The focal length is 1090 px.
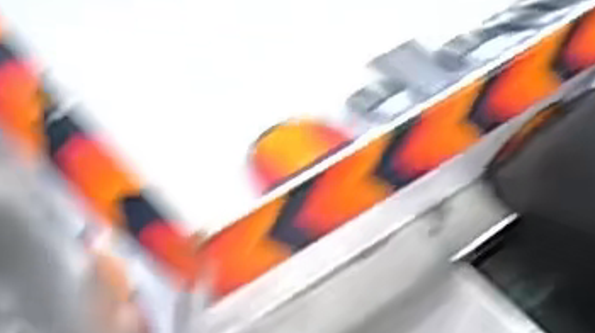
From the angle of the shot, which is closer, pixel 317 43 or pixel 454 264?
pixel 317 43

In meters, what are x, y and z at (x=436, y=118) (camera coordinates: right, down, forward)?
(0.063, -0.022, 0.503)

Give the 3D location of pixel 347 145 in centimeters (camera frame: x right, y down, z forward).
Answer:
(2.1, -0.9, 47.4)

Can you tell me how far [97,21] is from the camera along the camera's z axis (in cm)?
50.8

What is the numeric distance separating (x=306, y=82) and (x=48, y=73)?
118 mm

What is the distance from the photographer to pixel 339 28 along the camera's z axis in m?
0.525

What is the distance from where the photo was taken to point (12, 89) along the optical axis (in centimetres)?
49.0

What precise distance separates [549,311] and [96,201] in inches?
11.11

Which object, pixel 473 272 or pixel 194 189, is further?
pixel 473 272

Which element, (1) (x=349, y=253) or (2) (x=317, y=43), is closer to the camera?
(2) (x=317, y=43)

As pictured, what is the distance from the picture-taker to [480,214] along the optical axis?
61.3cm

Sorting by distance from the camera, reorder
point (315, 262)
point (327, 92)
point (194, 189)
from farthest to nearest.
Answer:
point (315, 262) → point (327, 92) → point (194, 189)

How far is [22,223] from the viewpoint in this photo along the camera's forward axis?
0.607 m

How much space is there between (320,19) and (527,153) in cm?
16.3

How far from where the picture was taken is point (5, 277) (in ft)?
1.880

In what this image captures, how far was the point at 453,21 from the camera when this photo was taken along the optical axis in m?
0.533

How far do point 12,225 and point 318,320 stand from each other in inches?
6.99

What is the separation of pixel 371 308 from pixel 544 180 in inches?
4.79

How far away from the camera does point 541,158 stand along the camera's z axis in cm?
62.1

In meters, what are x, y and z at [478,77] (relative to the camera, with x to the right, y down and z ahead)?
(0.083, -0.041, 0.509)

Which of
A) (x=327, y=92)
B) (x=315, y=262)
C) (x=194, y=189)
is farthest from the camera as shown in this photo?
(x=315, y=262)

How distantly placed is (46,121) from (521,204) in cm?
27.7

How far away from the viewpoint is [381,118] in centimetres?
48.4
